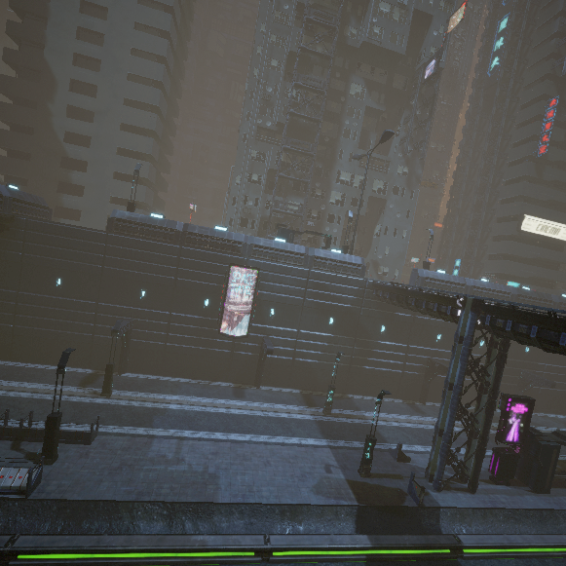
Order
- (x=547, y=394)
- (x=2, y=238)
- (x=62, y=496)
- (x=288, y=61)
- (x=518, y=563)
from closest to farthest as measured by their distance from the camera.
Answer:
(x=62, y=496), (x=518, y=563), (x=2, y=238), (x=547, y=394), (x=288, y=61)

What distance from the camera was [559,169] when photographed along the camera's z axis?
48553mm

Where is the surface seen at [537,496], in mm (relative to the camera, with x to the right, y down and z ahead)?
(16634, 13933, 19838)

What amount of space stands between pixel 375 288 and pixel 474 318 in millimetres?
13410

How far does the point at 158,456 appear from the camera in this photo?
701 inches

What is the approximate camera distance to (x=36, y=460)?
16.0 m

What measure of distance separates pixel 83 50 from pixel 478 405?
53.7m

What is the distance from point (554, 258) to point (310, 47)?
48280 millimetres

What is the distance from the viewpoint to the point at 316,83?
135 ft

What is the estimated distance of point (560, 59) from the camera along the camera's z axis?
43983mm

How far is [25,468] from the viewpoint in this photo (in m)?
14.5

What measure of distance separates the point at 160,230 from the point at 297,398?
1960 cm

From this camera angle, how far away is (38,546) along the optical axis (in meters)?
12.2

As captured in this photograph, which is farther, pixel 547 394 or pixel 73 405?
pixel 547 394

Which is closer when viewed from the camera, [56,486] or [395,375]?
[56,486]

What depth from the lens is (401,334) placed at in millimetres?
32403

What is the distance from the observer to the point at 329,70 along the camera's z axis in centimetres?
4005

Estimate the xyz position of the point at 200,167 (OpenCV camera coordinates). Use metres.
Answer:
(-18.73, -26.39, 71.70)

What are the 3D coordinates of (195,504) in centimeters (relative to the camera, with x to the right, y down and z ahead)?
(-419, 1063, 1501)

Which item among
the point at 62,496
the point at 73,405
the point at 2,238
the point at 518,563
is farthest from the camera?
the point at 2,238

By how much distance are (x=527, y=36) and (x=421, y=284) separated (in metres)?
50.6

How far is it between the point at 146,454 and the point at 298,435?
10059 millimetres

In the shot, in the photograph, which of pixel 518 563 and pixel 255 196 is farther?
pixel 255 196
